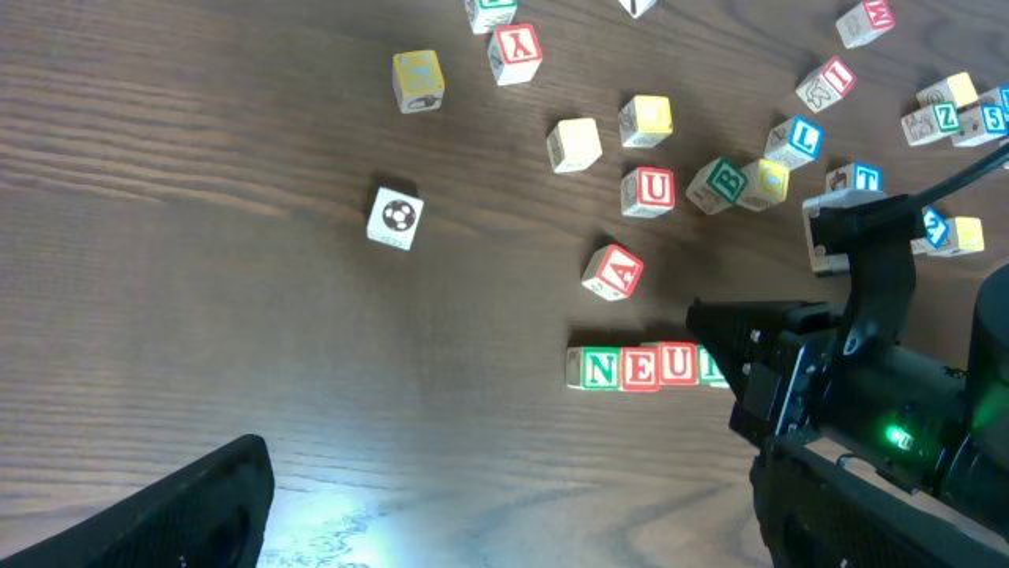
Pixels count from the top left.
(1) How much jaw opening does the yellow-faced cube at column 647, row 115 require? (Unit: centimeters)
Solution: Approximately 4.2 centimeters.
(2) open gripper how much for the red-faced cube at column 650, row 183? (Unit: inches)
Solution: Approximately 1.5 inches.
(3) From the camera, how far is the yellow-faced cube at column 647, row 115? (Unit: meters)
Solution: Approximately 0.396 meters.
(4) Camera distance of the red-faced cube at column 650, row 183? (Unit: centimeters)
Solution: Approximately 38.9 centimeters.
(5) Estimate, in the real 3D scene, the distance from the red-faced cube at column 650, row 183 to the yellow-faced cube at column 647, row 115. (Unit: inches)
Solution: Approximately 2.1 inches.
